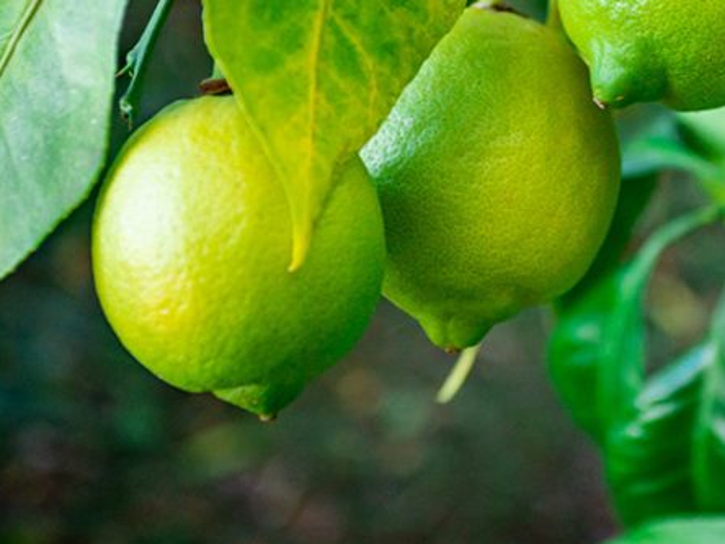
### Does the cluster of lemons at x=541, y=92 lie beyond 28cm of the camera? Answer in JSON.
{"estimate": true}

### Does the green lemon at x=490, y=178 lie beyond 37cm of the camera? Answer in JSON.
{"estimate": true}

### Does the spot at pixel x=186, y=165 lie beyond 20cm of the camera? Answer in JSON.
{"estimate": true}

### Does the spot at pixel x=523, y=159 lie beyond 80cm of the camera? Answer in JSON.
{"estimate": false}

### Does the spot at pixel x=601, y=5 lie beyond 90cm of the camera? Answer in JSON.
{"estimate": false}

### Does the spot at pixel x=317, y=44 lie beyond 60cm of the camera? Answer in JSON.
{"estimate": false}

